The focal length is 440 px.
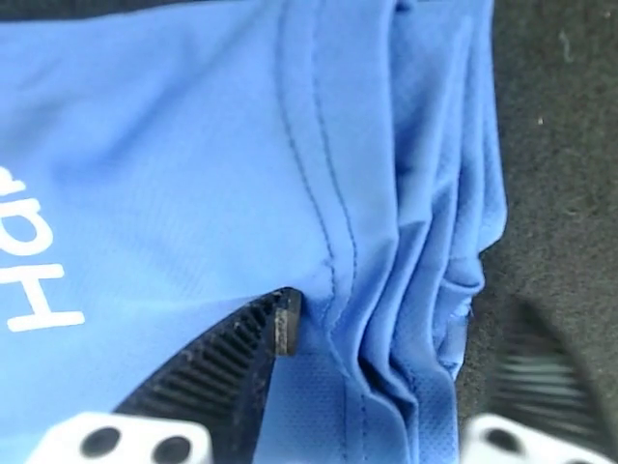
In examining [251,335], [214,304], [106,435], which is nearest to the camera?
[106,435]

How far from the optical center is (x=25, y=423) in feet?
0.43

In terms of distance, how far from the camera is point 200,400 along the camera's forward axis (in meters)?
0.09

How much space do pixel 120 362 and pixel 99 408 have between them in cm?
1.5

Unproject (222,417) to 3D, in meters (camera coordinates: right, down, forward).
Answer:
(-0.016, 0.036, 0.084)

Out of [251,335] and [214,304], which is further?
[214,304]

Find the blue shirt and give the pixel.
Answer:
(241, 164)

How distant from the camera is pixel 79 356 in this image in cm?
13.1

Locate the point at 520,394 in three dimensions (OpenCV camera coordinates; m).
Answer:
(0.042, 0.033, 0.086)

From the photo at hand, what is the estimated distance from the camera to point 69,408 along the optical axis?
13.2cm

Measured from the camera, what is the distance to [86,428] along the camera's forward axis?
0.244 ft

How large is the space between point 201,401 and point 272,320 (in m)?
0.03

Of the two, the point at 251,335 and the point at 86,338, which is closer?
the point at 251,335

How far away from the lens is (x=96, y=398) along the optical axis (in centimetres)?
13.2

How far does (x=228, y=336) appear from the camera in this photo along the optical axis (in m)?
0.10

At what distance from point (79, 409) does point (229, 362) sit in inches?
2.65

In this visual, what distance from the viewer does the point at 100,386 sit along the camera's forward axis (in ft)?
0.43
